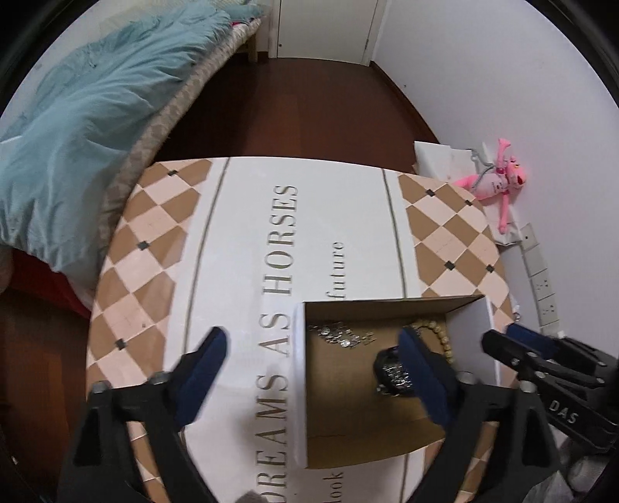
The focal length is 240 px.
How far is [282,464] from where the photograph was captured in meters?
0.163

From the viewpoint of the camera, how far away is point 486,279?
270 millimetres

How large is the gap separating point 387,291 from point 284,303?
0.365ft

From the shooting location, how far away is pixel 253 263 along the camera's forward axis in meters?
0.245

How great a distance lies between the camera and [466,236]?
0.297 meters

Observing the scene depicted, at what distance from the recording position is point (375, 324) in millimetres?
229

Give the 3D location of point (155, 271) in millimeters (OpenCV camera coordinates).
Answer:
(-175, 9, 226)

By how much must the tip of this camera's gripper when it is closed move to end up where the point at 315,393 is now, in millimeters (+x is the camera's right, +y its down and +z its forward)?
(4, 86, 66)

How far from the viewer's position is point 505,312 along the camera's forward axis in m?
0.252

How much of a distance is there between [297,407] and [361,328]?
0.113 metres

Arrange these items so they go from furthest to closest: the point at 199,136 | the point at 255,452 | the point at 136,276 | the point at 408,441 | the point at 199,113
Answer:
the point at 199,113
the point at 199,136
the point at 136,276
the point at 255,452
the point at 408,441

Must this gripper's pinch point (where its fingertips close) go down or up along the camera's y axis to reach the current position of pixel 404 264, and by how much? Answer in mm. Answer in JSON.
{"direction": "up", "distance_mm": 33}

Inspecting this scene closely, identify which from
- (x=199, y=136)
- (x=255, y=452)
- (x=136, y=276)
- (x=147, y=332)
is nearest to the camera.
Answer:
(x=255, y=452)

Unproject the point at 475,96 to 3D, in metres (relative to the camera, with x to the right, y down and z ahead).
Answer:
(0.721, -0.732, 0.655)

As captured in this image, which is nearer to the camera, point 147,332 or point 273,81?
point 147,332

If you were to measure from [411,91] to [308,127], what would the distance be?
0.819 m

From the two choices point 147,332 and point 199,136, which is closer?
point 147,332

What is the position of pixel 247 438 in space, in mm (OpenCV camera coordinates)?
(-59, 163, 172)

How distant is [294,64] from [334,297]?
2.131 m

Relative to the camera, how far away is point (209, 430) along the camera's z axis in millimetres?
169

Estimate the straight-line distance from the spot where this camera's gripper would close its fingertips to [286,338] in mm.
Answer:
97

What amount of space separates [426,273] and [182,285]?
0.914 ft

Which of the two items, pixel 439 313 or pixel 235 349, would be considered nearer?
pixel 235 349

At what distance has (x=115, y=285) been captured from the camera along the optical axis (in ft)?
0.692

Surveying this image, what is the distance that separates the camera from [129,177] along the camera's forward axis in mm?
313

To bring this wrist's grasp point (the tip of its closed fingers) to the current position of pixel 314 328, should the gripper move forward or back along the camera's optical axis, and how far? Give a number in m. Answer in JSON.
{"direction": "forward", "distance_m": 0.090}

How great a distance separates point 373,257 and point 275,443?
0.730 ft
